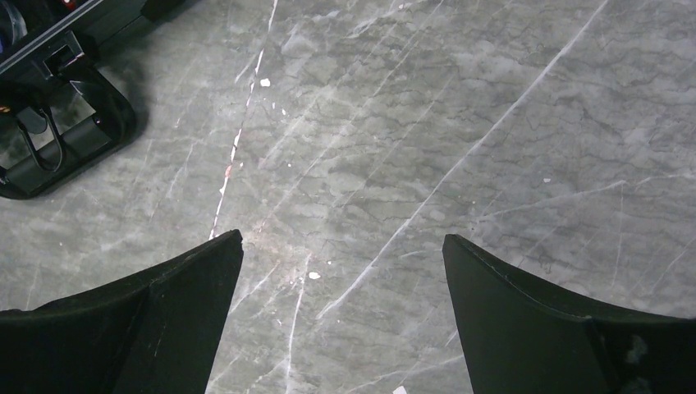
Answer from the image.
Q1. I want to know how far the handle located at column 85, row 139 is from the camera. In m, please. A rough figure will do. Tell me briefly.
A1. Close to 0.25 m.

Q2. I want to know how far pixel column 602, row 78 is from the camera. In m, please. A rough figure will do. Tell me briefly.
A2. Close to 0.22 m.

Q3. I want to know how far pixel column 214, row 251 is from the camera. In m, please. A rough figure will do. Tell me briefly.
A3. Close to 0.12 m.

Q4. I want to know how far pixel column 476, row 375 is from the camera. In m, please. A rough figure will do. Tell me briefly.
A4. Close to 0.11 m.

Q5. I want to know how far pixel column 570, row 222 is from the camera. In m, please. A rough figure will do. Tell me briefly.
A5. Close to 0.23 m.

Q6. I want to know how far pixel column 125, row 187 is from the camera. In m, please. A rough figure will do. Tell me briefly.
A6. Close to 0.28 m.

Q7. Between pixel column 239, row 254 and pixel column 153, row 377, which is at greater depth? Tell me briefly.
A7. Pixel column 239, row 254 is further away.

